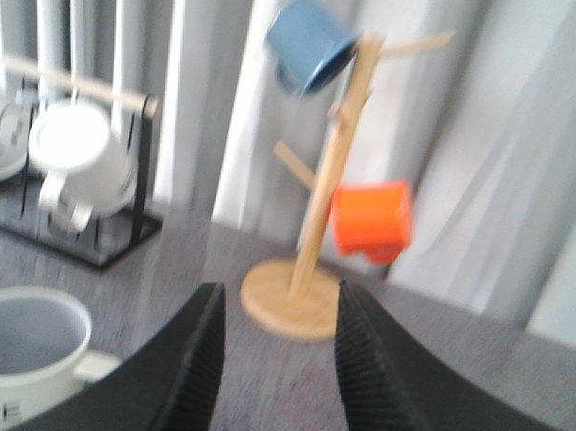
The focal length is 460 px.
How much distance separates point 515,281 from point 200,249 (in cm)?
40.7

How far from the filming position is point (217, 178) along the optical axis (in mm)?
707

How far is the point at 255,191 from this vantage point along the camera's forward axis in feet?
2.188

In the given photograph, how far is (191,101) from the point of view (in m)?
0.651

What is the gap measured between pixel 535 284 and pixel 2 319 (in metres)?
0.588

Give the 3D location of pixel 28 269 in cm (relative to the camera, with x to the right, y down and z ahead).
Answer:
(-27.4, 5.7, 49.1)

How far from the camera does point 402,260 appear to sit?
2.063 feet

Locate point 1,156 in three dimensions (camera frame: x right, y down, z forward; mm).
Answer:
(-322, -66, 519)

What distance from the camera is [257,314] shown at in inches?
19.79

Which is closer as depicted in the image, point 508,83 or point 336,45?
point 336,45

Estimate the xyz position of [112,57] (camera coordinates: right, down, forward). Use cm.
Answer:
(-25.3, -22.8, 66.5)

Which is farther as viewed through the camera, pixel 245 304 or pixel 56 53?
pixel 56 53

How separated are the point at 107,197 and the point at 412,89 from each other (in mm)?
361

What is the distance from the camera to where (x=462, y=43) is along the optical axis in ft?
1.760

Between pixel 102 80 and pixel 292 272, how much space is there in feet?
1.344

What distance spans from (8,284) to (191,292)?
18.0 cm

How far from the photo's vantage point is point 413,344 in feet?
0.266

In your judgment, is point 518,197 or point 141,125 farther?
point 518,197

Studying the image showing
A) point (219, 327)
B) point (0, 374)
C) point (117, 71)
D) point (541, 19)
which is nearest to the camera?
point (219, 327)

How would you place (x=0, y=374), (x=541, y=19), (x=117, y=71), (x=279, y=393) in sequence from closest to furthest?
(x=0, y=374)
(x=279, y=393)
(x=541, y=19)
(x=117, y=71)

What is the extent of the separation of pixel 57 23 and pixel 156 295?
43.7cm

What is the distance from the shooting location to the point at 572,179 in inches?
21.88

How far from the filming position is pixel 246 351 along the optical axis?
1.491 feet
